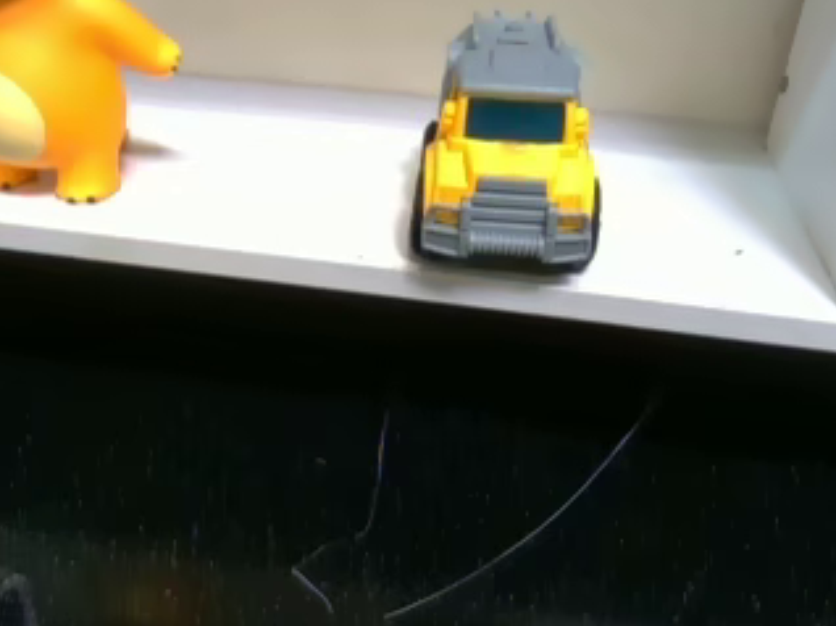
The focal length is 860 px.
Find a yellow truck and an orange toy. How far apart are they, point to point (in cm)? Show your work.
Yellow truck: pixel (506, 203), depth ≈ 26.8 cm
Orange toy: pixel (46, 32), depth ≈ 30.0 cm
Offset across the image ≈ 17.2 cm
Depth offset = 30.0 − 26.8 = 3.2 cm
Straight-line distance = √(offset across the image² + depth offset²) = √(17.2² + 3.2²) = 17.5 cm
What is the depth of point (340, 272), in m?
0.304
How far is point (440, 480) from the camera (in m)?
0.351
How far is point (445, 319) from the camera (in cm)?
45.2
